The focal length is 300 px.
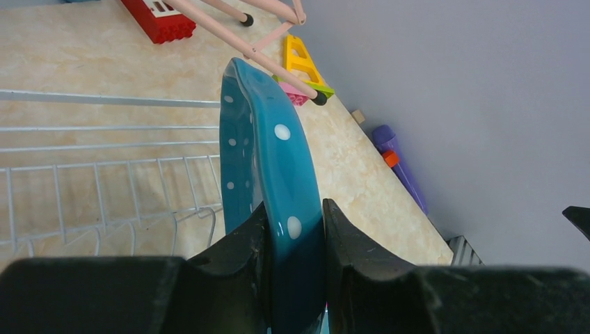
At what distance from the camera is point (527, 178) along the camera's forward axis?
563mm

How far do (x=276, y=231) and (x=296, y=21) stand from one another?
0.411 m

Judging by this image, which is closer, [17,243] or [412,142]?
[17,243]

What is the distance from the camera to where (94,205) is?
29.8 cm

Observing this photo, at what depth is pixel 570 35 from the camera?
1.439 ft

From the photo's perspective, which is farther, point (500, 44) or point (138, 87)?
point (500, 44)

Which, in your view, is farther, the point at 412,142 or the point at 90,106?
the point at 412,142

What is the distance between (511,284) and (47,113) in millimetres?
396

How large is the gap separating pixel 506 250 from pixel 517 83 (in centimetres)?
36.9

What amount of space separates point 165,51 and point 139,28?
4.3 cm

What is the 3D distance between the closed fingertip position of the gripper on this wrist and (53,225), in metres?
0.260

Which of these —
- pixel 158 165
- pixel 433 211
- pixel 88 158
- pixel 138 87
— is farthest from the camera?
pixel 433 211

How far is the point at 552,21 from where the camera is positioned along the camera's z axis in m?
0.441

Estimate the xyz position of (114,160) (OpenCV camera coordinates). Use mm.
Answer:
(-202, -7, 325)

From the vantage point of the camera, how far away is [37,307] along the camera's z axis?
3.1 cm

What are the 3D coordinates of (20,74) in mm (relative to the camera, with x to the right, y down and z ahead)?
(-285, -94, 303)

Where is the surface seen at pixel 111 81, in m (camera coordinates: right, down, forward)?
(-0.225, -0.103, 0.356)

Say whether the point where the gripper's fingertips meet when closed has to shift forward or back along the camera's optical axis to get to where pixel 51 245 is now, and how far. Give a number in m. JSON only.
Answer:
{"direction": "forward", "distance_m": 0.117}

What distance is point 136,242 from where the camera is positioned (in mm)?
306

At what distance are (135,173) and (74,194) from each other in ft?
0.194

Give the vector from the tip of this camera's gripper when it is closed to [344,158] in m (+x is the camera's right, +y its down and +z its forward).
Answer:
(0.081, -0.035, 0.405)

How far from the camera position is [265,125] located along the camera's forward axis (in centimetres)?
11.5

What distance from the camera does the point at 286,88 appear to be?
1.612 feet

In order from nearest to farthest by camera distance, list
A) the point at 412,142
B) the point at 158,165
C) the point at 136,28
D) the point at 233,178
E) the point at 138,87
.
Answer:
1. the point at 233,178
2. the point at 158,165
3. the point at 138,87
4. the point at 136,28
5. the point at 412,142

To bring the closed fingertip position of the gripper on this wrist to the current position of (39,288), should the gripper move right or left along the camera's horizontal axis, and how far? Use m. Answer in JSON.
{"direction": "left", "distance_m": 0.028}

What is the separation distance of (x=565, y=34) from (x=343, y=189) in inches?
15.91

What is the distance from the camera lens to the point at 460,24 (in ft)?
1.652
